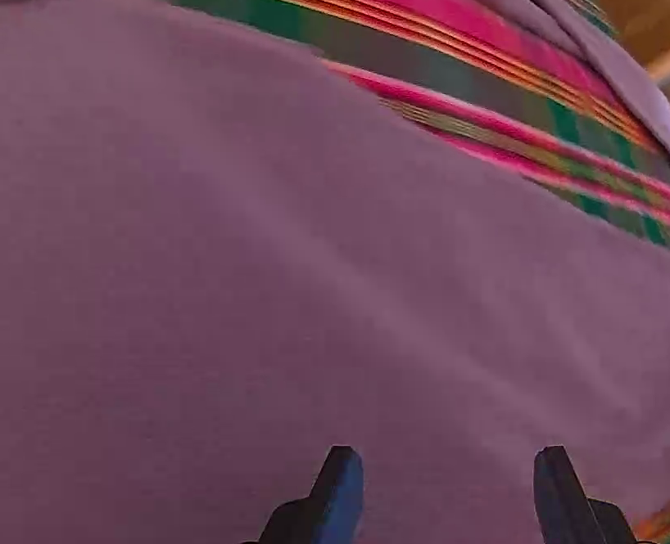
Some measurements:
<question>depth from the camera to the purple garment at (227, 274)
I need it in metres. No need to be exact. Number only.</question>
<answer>0.15</answer>
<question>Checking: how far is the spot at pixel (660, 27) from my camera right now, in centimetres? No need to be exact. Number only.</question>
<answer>85</answer>
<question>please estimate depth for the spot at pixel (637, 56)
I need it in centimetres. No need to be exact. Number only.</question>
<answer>91</answer>
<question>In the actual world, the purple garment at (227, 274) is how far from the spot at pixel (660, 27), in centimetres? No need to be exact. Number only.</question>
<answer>115</answer>
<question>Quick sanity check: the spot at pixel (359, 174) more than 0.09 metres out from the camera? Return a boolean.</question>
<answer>true</answer>
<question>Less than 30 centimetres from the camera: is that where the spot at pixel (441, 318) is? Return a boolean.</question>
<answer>true</answer>
